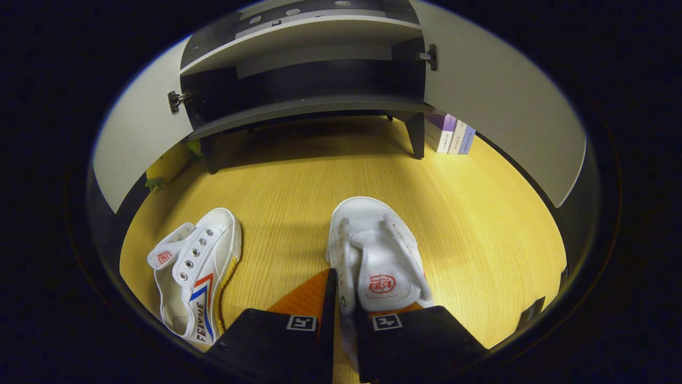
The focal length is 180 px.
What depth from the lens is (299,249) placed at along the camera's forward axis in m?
0.19

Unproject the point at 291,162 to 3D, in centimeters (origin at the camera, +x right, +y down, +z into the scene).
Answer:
(-10.1, -7.7, 32.7)

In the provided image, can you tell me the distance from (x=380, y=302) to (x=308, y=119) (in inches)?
23.17

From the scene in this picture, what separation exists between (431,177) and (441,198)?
0.06 meters

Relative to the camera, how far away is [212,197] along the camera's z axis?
0.875ft

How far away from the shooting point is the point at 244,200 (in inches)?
10.02

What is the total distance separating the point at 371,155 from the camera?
32.8 centimetres

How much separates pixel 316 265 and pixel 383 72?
0.58m

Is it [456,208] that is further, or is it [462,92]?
[456,208]

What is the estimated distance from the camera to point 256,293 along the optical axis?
0.14m

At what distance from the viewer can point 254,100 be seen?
0.40 metres

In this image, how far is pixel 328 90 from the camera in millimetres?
350

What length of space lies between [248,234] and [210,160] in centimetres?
26.0

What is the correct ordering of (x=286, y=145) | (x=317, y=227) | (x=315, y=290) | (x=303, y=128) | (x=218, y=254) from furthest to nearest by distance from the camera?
(x=303, y=128), (x=286, y=145), (x=317, y=227), (x=218, y=254), (x=315, y=290)

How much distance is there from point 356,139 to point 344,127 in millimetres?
95

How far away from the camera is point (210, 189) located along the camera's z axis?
284 mm

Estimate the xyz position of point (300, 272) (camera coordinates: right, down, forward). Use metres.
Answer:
(-0.045, 0.097, 0.168)

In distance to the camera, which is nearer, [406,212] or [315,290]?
[315,290]

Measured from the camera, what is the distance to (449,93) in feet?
0.47

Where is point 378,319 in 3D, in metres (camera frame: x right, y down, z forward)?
(0.019, 0.071, 0.063)

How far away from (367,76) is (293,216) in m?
0.50

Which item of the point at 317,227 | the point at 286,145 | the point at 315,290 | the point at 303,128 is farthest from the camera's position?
the point at 303,128

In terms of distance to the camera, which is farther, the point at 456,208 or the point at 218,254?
the point at 456,208
